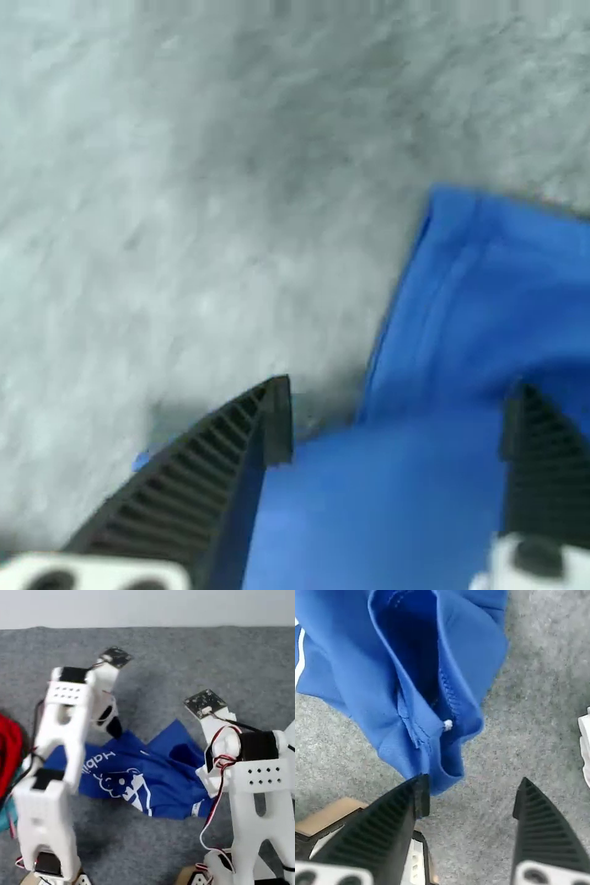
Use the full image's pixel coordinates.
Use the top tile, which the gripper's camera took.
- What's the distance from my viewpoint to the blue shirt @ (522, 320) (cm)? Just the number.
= 15.8
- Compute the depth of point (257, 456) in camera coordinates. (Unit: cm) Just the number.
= 11.4
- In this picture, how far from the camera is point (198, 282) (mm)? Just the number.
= 174
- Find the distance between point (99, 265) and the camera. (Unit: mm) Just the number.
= 176
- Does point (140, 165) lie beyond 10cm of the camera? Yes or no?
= Yes.
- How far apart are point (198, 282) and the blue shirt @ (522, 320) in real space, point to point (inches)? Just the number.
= 3.9
